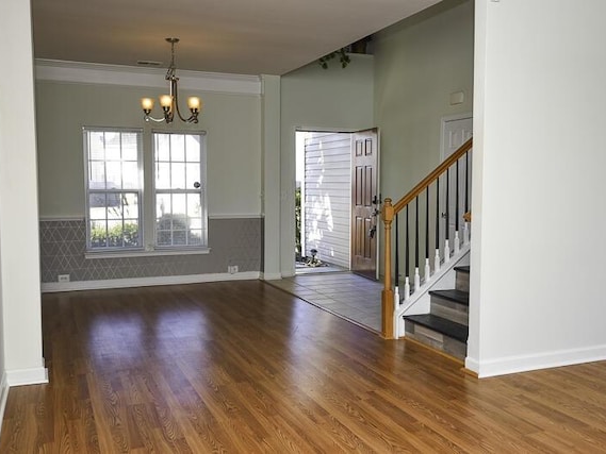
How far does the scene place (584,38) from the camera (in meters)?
4.15

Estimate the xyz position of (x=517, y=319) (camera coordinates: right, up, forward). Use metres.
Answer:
(1.44, -0.62, 4.10)

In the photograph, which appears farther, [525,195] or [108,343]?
[108,343]

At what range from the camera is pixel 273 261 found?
26.3ft

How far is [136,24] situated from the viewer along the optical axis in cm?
528

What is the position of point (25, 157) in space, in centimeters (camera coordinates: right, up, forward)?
(-174, 43, 387)

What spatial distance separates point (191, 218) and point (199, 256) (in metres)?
0.50

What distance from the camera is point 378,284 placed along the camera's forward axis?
7653mm

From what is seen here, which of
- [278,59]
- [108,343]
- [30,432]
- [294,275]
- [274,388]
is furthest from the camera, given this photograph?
[294,275]

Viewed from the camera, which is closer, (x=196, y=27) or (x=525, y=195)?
(x=525, y=195)

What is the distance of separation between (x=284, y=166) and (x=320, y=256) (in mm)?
2570

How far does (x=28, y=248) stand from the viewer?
3.92 m

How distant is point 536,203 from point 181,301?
3.91 metres

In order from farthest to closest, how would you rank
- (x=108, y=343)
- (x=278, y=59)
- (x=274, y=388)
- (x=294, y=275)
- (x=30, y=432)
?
(x=294, y=275) → (x=278, y=59) → (x=108, y=343) → (x=274, y=388) → (x=30, y=432)

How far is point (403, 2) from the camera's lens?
464cm

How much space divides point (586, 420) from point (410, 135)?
4.83 m

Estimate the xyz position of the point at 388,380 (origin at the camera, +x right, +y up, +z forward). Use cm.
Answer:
(55, -100, 398)

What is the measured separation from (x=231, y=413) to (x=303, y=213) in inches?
290

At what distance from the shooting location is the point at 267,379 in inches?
158

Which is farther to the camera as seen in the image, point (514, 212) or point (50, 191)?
point (50, 191)

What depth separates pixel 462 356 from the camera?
14.2 feet

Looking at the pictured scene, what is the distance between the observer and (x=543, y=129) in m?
4.08

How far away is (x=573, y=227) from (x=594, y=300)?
57 cm
